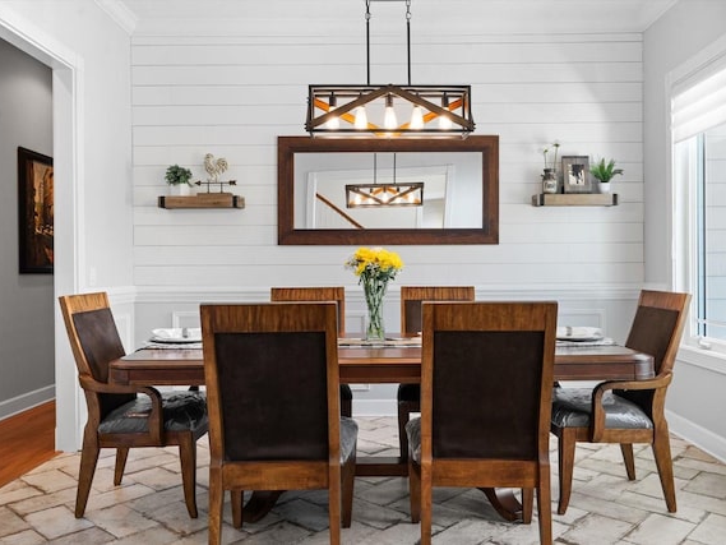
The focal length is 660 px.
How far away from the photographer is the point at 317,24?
4768mm

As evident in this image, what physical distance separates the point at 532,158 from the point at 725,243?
4.76 ft

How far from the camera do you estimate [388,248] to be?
4.79m

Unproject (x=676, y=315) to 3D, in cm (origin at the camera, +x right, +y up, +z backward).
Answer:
(137, -19, -286)

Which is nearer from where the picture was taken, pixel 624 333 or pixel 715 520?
pixel 715 520

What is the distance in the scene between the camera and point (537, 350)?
2.17 metres

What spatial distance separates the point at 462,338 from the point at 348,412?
1.33 metres

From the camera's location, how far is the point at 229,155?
15.8ft

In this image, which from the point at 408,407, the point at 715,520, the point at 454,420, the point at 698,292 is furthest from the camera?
the point at 698,292

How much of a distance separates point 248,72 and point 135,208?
1.28m

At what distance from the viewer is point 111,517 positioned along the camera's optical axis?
2.89m

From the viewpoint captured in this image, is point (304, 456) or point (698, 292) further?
point (698, 292)

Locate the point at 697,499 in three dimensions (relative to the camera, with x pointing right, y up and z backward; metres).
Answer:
(1.54, -1.05, -3.02)

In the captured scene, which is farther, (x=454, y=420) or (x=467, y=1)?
(x=467, y=1)

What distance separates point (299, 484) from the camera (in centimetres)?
226

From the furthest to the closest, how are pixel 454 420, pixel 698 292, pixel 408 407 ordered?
1. pixel 698 292
2. pixel 408 407
3. pixel 454 420

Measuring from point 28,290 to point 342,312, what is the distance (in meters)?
2.80

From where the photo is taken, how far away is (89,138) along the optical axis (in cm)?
416

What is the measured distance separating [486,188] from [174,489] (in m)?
2.87

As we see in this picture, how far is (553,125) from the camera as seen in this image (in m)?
4.77

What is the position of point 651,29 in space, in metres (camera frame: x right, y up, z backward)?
(2.02, 1.70, -4.59)

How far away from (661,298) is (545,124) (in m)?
2.09

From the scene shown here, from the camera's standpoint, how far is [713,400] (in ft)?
12.4
